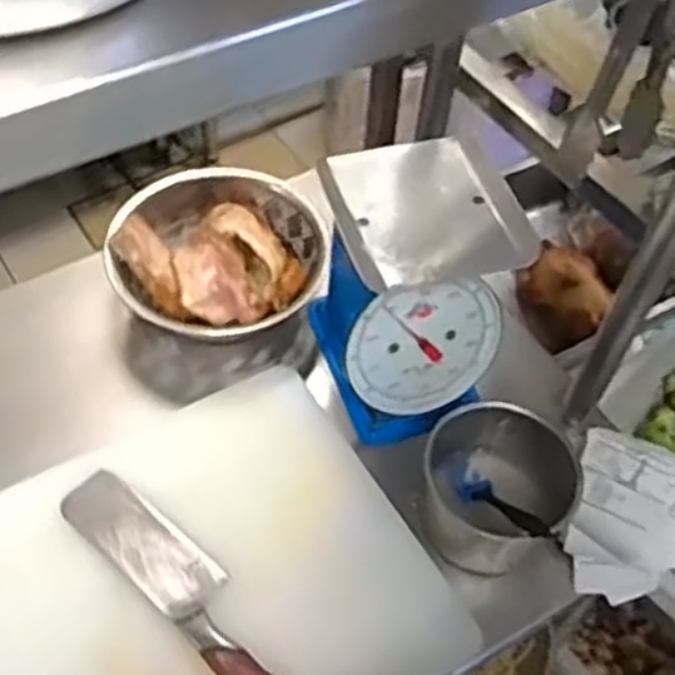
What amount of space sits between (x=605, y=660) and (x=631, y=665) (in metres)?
0.056

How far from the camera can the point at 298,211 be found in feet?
3.265

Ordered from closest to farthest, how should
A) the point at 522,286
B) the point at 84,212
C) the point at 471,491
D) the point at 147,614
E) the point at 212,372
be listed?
the point at 147,614 < the point at 471,491 < the point at 212,372 < the point at 522,286 < the point at 84,212

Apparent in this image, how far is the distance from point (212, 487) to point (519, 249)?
1.177 ft

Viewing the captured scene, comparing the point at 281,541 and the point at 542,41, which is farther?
the point at 542,41

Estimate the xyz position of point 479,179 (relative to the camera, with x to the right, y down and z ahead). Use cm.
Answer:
(12.8, -14.3, 83.1)

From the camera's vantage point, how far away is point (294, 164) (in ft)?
7.514

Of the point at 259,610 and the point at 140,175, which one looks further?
the point at 140,175

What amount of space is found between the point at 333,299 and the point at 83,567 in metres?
0.387

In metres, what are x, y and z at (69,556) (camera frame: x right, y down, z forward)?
(-0.237, 0.194, 0.785)

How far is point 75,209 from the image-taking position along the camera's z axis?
7.268 ft

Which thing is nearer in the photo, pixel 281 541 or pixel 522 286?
pixel 281 541

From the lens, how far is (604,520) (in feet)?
2.685

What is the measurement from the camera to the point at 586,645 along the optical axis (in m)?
1.431

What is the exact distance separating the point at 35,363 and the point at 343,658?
509 millimetres

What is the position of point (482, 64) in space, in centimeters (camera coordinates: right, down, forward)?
(15.1, -28.4, 95.6)

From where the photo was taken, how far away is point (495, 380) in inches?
36.69

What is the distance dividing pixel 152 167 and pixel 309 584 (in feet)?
5.365

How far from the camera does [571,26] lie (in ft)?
2.919

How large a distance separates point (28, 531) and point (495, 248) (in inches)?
19.05

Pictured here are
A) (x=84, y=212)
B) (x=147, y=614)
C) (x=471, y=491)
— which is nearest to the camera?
(x=147, y=614)

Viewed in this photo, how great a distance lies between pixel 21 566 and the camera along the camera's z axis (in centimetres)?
77.6

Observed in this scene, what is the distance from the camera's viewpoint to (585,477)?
831 mm
